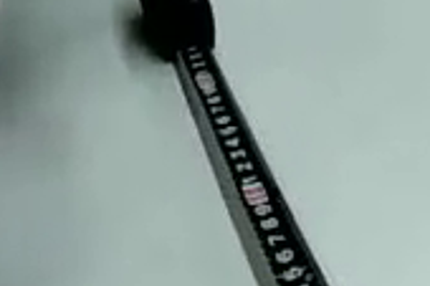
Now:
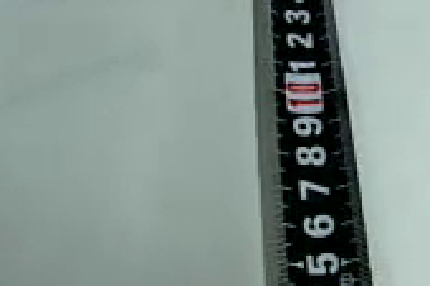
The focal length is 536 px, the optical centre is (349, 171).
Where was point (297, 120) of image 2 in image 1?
[259, 200]
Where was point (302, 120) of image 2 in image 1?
[262, 199]
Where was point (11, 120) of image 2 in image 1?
[65, 254]
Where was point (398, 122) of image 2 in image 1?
[316, 191]
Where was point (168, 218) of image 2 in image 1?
[197, 280]
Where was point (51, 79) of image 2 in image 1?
[86, 222]
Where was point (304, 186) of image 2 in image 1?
[275, 229]
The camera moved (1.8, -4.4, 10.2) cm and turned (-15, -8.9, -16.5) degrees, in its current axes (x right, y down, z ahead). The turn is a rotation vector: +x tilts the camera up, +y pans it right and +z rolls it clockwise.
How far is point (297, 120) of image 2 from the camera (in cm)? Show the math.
In image 1: (259, 200)
Lens distortion: small
Corrected for the turn = (259, 200) rotated by (15, 8.9, 16.5) degrees = (357, 45)
Shift in y = 45 - 120 = -75 px
Pixels from centre = 45 - 171 = -126 px
Depth = (focal length × move down - pixels from centre × move ahead) / shift = (536 × (-4.4) - (-126) × 10.2) / (-75) = (-2358.4 - (-1285.2)) / (-75) = -1073.2 / (-75) = 14.3 cm
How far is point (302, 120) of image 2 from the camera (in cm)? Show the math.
In image 1: (262, 199)
Lens distortion: small
Corrected for the turn = (262, 199) rotated by (15, 8.9, 16.5) degrees = (360, 45)
Shift in y = 45 - 120 = -75 px
Pixels from centre = 45 - 171 = -126 px
Depth = (focal length × move down - pixels from centre × move ahead) / shift = (536 × (-4.4) - (-126) × 10.2) / (-75) = (-2358.4 - (-1285.2)) / (-75) = -1073.2 / (-75) = 14.3 cm
